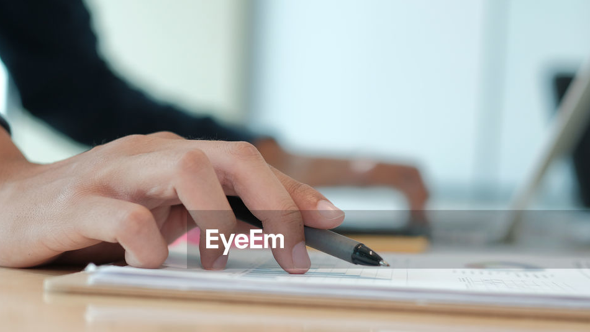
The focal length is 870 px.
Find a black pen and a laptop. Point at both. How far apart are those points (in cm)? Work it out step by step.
Black pen: pixel (320, 240), depth ≈ 43.1 cm
Laptop: pixel (550, 152), depth ≈ 74.3 cm
Difference across the image ≈ 21.4 cm
Depth difference = 74.3 − 43.1 = 31.2 cm
Straight-line distance = √(difference across the image² + depth difference²) = √(21.4² + 31.2²) = 37.8 cm
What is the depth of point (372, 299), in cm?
38.2
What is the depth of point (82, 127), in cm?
86.3
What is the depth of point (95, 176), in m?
0.43
